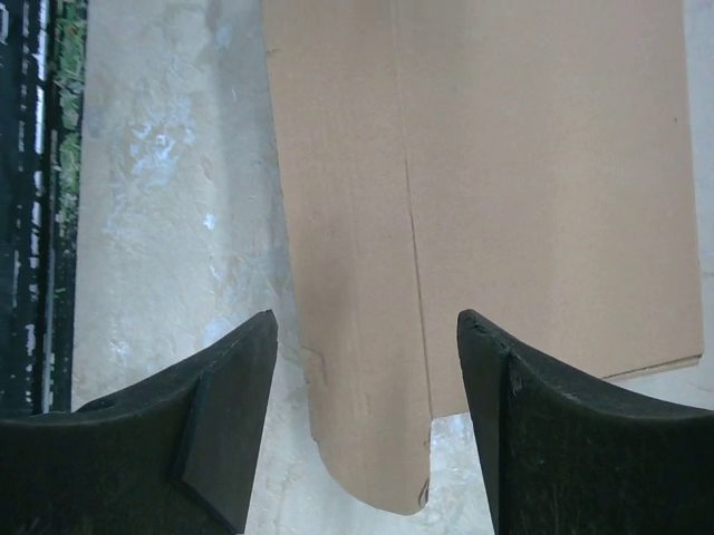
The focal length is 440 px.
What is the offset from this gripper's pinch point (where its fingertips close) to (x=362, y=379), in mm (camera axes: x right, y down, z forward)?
(0, 36, 63)

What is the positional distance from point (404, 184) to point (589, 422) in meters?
0.162

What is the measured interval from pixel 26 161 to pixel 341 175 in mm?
178

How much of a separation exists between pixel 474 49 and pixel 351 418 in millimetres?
192

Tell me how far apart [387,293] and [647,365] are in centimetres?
16.5

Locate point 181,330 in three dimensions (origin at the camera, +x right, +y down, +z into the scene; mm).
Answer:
(-109, 34, 259)

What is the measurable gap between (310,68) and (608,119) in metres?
0.163

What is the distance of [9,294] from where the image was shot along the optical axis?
0.776ft

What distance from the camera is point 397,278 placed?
211 millimetres

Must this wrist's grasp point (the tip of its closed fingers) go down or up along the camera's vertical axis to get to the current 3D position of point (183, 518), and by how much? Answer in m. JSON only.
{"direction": "down", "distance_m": 0.029}

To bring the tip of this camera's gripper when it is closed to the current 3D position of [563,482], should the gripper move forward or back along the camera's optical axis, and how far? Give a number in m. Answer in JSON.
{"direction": "back", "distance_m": 0.081}

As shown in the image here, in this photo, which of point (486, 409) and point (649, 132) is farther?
point (649, 132)

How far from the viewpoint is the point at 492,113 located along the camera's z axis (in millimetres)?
218

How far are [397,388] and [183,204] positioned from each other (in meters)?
0.162

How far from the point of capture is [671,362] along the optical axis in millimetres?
258

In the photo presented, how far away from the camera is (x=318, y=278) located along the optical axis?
0.676 feet

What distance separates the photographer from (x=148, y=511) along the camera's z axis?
0.068 metres

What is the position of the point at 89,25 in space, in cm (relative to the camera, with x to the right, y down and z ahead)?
(-15.4, -13.9, 24.2)

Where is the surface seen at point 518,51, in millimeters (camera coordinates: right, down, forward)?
(78, -113, 221)

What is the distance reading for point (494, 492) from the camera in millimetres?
106

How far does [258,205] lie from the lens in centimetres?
26.5

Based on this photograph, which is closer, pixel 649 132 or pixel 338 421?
pixel 338 421

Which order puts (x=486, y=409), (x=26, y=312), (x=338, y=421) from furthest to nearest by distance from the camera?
(x=26, y=312) > (x=338, y=421) > (x=486, y=409)

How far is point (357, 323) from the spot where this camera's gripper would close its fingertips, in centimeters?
6.1

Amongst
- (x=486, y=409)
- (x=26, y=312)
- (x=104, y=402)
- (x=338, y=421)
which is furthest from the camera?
(x=26, y=312)

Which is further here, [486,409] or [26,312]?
[26,312]

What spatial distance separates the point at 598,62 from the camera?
0.234 metres
